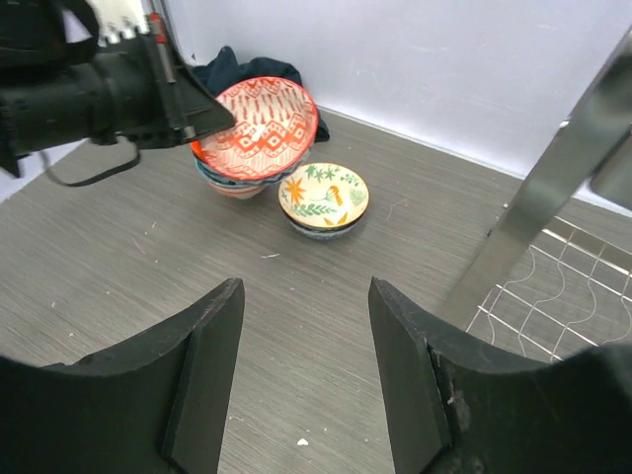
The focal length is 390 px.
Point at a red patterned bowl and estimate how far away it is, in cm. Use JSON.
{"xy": [275, 113], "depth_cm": 39.9}
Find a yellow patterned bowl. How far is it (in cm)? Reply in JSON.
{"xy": [323, 197], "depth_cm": 57.4}
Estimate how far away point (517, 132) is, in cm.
60.9
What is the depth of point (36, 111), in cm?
23.8
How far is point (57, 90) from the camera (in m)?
0.247
